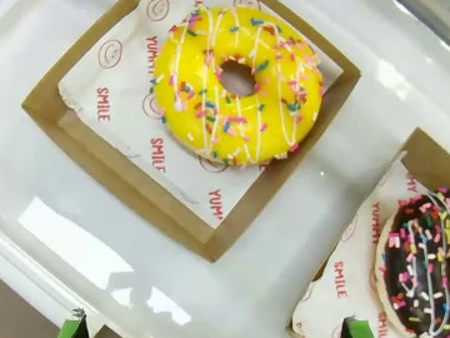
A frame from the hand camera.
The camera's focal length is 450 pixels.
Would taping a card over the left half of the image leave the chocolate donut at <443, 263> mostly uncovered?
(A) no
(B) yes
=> B
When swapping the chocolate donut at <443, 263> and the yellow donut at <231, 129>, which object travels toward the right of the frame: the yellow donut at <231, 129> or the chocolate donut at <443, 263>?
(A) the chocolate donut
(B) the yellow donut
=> B
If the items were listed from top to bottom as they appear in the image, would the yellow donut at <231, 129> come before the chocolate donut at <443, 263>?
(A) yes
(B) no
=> A
